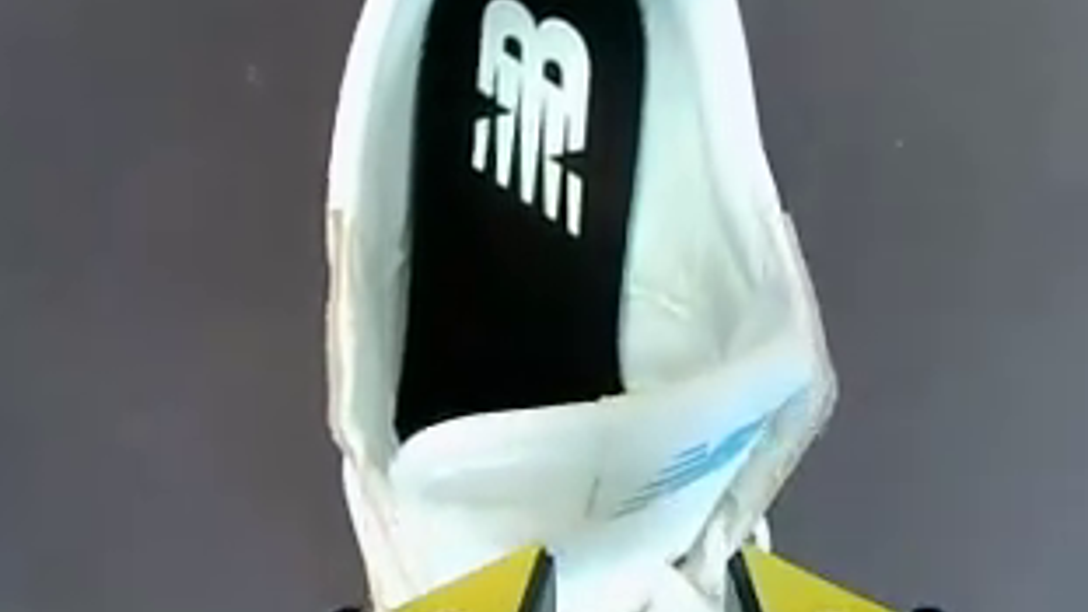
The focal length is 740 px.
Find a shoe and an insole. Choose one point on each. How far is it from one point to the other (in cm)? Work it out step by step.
Shoe: at (582, 372), depth ≈ 19.5 cm
Insole: at (537, 50), depth ≈ 17.9 cm
Difference across the image ≈ 8.3 cm
Depth difference = 19.5 − 17.9 = 1.6 cm
Distance = √(difference across the image² + depth difference²) = √(8.3² + 1.6²) = 8.5 cm
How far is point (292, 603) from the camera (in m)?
0.22
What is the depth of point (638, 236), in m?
0.19
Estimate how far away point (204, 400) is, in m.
0.21
